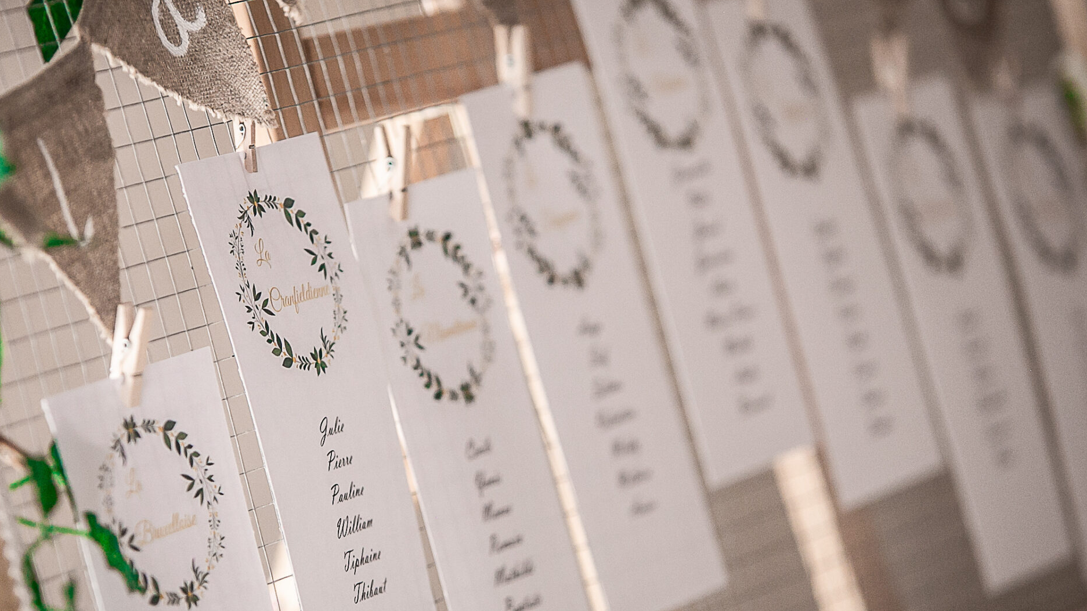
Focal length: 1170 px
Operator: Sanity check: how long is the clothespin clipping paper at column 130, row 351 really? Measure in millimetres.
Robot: Lengthwise, the clothespin clipping paper at column 130, row 351 comes in at around 35 mm.
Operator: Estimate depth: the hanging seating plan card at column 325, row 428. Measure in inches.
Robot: In camera coordinates, the hanging seating plan card at column 325, row 428 has a depth of 17.2 in.
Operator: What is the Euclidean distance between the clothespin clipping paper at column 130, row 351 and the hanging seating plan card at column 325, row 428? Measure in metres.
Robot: The segment joining the clothespin clipping paper at column 130, row 351 and the hanging seating plan card at column 325, row 428 has a length of 0.078 m.
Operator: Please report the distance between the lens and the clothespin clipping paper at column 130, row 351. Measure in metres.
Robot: Looking through the camera, the clothespin clipping paper at column 130, row 351 is about 0.401 m away.
